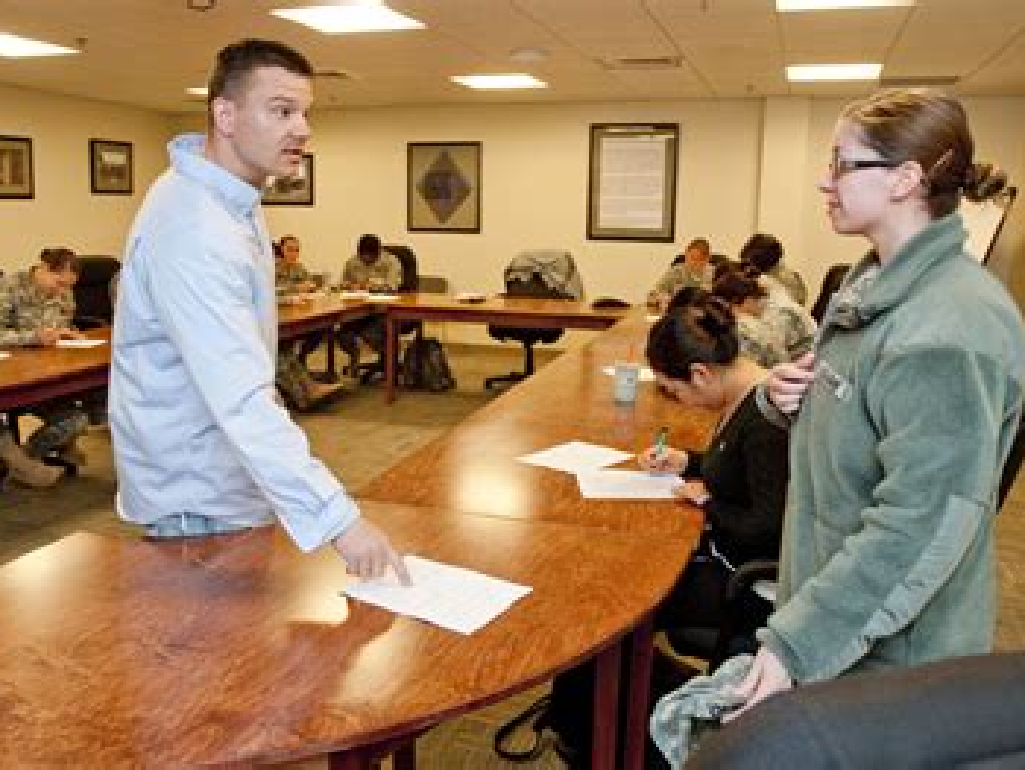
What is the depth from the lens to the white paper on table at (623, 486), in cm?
233.2
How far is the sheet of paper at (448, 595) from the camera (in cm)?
151.2
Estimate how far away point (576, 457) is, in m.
2.604
